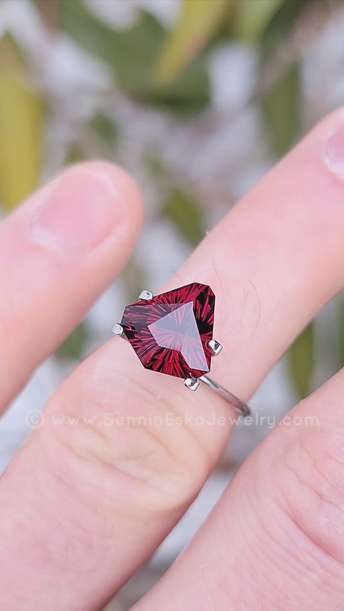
how far past the spot at (54, 258) is the spot at (203, 98), depth-wise
In mm, please.

25

Quick one: depth of the silver ring (mm)?

102

Please tell me the depth of the spot at (102, 316) as seen from the camera. In mm, please.

150

What's the distance from my viewpoint to the spot at (35, 449) (mm)?

114

